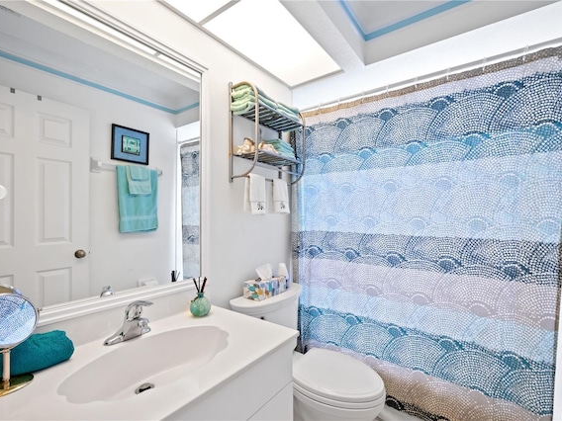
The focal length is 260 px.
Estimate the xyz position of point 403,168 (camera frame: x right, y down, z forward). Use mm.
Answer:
(717, -246, 1496)

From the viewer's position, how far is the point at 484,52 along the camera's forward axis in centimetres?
139

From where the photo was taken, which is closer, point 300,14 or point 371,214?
point 300,14

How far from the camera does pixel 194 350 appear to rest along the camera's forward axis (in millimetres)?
1030

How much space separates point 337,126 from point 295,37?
0.60 meters

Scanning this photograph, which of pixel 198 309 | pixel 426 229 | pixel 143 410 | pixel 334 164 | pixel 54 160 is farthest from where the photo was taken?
pixel 334 164

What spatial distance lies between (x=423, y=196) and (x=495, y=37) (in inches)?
34.1

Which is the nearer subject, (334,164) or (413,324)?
(413,324)

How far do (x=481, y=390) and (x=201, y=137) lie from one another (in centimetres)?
187

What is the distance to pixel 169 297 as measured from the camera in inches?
46.1

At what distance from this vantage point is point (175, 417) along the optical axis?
59 centimetres

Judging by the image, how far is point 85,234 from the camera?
96cm

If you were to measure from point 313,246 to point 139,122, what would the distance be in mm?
1252

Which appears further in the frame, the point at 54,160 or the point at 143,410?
the point at 54,160

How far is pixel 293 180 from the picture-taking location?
191cm

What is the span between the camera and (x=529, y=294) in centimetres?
115

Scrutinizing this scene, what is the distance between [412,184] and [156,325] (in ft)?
4.73

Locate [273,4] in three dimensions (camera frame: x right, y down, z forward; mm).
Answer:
(-30, -906, 1153)

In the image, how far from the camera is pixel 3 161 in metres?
0.80

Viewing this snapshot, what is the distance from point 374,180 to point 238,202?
83 cm

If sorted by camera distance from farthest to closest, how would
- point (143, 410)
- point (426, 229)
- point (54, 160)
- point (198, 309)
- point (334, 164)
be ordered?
point (334, 164), point (426, 229), point (198, 309), point (54, 160), point (143, 410)

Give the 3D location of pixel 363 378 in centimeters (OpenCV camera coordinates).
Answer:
(41, 83, 128)

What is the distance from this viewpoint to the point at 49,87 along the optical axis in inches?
34.7
